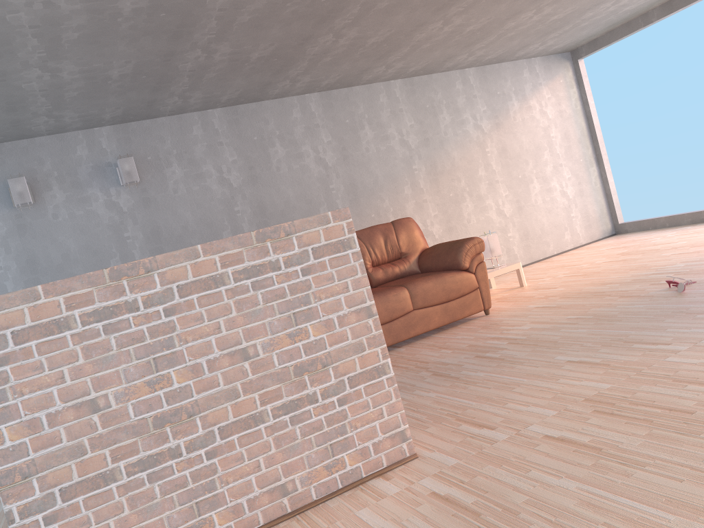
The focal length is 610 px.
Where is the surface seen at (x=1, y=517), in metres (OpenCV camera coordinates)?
(-1.84, 1.33, 3.20)

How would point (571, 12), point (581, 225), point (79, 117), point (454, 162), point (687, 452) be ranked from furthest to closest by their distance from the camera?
point (581, 225) → point (454, 162) → point (571, 12) → point (79, 117) → point (687, 452)

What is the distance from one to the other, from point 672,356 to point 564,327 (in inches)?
43.2

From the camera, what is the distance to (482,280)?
5.00 m

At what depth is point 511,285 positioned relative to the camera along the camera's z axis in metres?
6.22

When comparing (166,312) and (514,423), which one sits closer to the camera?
(166,312)

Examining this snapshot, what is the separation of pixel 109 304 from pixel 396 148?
5.10 metres

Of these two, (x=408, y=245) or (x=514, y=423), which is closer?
(x=514, y=423)

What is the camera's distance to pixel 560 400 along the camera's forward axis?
106 inches

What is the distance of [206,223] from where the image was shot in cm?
584

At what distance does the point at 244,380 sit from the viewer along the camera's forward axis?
221cm

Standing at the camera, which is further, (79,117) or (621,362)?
(79,117)

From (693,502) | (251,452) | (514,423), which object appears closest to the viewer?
(693,502)

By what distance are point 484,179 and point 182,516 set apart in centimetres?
589

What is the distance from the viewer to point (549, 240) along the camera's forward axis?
759 centimetres

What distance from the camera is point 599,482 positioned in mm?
1901

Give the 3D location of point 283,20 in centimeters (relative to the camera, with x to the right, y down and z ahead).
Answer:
(-47, -166, 415)

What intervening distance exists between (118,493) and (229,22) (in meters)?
3.01

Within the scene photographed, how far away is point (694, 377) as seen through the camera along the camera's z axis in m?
2.53

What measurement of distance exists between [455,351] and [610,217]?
4.95 m

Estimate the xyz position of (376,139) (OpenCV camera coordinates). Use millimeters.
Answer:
(267, -1365, 6669)

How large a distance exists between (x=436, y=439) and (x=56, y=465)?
1478mm

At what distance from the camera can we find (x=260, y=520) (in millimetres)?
2203
